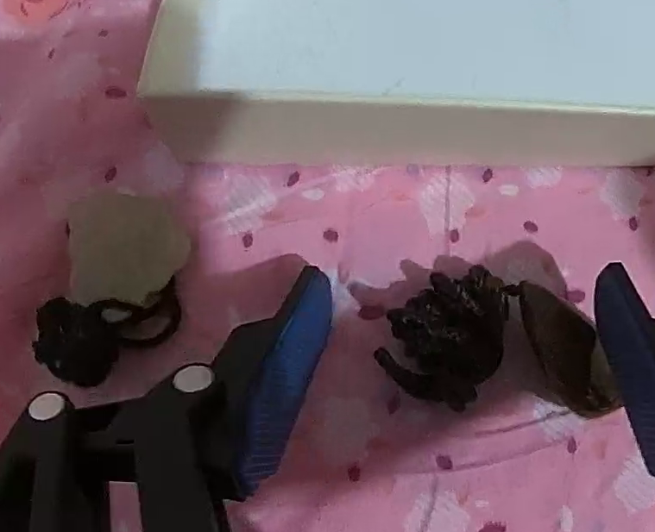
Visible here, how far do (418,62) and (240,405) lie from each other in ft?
0.361

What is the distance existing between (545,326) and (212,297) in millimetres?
78

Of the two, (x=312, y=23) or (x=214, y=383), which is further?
(x=312, y=23)

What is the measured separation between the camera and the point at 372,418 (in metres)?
0.121

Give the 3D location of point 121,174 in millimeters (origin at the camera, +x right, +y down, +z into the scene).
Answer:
(-57, -22, 138)

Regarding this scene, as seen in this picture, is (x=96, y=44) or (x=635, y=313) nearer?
(x=635, y=313)

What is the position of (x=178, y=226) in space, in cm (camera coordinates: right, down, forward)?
(-3.8, -0.9, 13.3)

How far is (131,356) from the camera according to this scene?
0.413ft

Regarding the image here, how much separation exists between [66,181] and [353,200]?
80 millimetres

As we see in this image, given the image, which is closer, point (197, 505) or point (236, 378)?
point (197, 505)

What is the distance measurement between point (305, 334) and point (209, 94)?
0.053 metres

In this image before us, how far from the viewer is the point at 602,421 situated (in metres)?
0.117

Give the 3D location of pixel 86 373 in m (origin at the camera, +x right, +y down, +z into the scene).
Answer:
(-0.057, 0.027, 0.114)

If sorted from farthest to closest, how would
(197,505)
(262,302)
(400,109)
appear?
1. (262,302)
2. (400,109)
3. (197,505)

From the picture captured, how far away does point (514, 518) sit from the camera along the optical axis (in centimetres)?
11.2

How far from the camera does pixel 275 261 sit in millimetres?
133

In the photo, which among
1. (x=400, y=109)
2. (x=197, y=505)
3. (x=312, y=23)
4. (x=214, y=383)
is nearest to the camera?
(x=197, y=505)

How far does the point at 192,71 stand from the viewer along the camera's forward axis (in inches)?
5.56

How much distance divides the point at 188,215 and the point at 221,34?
0.058 m

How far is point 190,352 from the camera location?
0.126 m

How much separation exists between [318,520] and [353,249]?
0.220ft

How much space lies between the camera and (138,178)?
0.138 m

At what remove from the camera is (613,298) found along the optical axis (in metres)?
0.099
